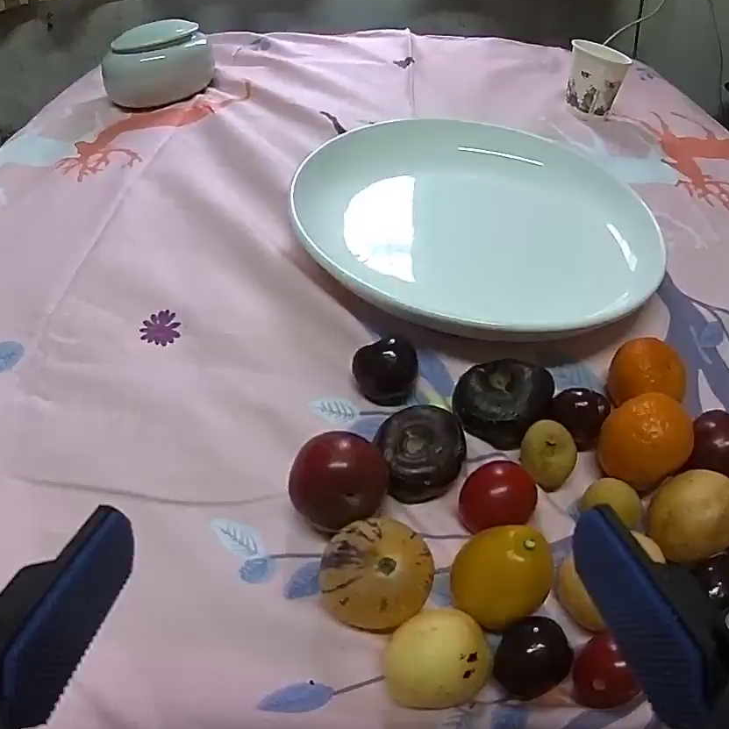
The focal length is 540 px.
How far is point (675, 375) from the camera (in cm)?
24.0
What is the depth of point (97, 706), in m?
0.151
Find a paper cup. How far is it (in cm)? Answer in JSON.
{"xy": [596, 68], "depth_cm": 48.3}
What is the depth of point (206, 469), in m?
0.237
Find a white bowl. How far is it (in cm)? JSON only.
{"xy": [158, 64], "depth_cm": 51.2}
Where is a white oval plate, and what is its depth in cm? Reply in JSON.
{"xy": [465, 226], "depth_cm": 36.2}
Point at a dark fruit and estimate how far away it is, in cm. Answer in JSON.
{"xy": [499, 396], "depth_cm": 24.1}
